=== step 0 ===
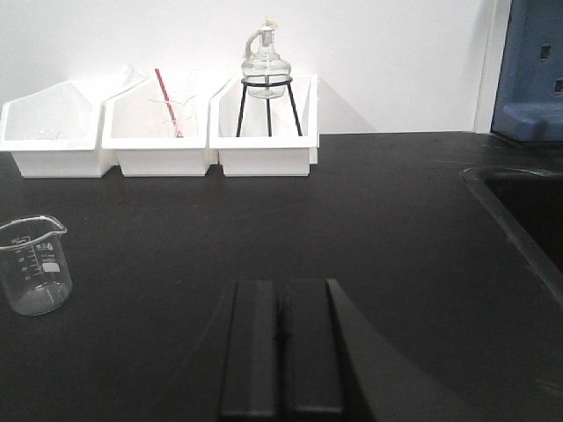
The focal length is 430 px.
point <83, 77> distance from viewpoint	83.0 cm
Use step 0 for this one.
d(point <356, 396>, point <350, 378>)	0.5 cm
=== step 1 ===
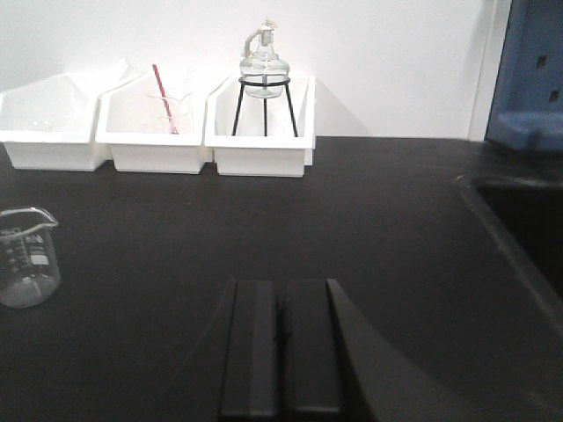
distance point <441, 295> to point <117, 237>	35.1 cm
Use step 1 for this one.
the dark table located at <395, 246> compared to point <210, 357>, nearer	Point <210, 357>
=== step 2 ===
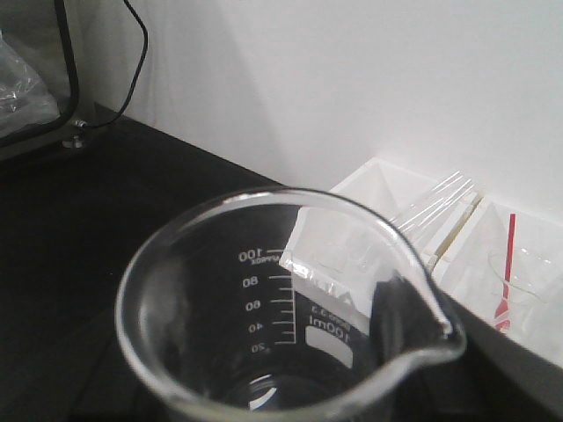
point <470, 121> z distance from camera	56.0 cm
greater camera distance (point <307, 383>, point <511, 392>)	Point <307, 383>
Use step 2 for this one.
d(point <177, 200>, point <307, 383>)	67.0 cm
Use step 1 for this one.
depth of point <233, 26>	76.8 cm
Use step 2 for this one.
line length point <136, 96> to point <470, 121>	70.3 cm
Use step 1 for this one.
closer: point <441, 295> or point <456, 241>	Point <441, 295>
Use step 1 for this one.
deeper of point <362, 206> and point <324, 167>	Point <324, 167>
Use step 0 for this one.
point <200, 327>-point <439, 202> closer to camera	Point <200, 327>
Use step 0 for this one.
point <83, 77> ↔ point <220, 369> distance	87.3 cm
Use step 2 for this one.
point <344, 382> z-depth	11.7 cm
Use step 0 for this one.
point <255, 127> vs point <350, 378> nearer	Point <350, 378>
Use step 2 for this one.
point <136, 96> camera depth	96.4 cm
